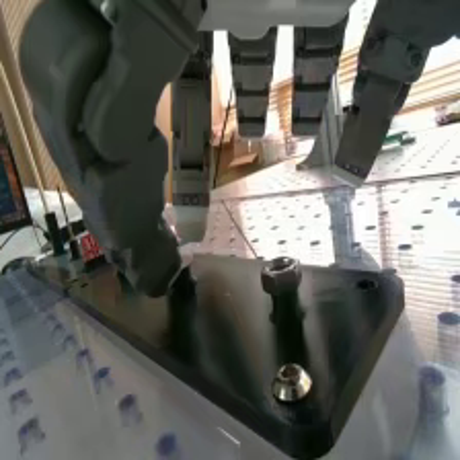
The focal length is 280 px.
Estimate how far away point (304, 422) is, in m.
0.061
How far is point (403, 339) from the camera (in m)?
0.083
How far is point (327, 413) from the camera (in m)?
0.061
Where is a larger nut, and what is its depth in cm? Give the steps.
Pixel: (284, 276)
Endpoints: (261, 276), (300, 276)
Apparent size = 300 - 261 = 39 px
Physical size ≈ 1.3 cm
Depth = focal length * physical size / apparent size = 280 * 1.3 / 39 = 9.3 cm
